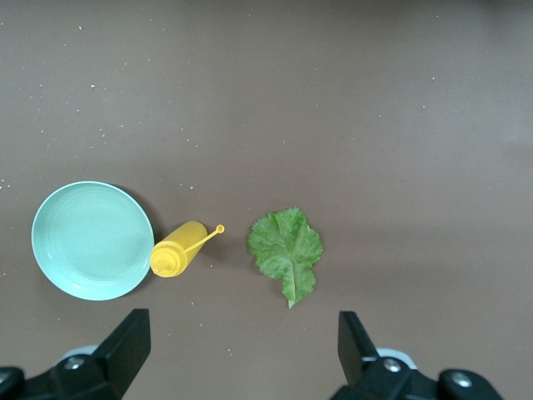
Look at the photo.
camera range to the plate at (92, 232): 537 mm
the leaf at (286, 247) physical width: 109 mm
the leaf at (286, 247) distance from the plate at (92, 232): 326 mm
